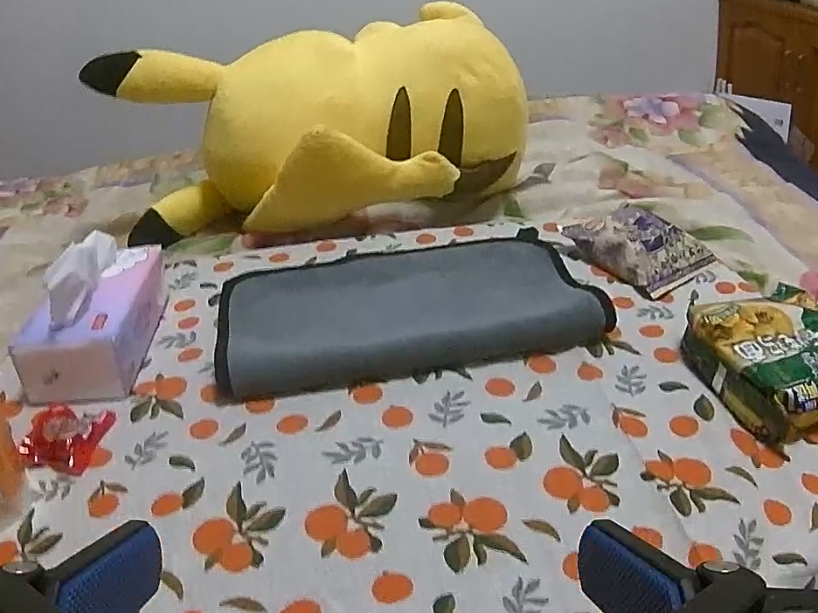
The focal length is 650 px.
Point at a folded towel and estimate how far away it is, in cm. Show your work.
Pixel: (408, 318)
Opposite edges: (215, 341), (590, 284)
Apparent span = √((590 - 215)² + (341 - 284)²) = 379 px
True span ≈ 30.6 cm
Distance from the camera = focal length × true span / apparent span = 650 × 30.6 / 379 = 52.5 cm
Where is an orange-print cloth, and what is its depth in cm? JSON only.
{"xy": [369, 471], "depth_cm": 39.1}
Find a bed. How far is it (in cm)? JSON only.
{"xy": [806, 226], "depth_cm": 69.5}
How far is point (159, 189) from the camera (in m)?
0.895
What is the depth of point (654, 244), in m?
0.560
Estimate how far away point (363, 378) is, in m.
0.462
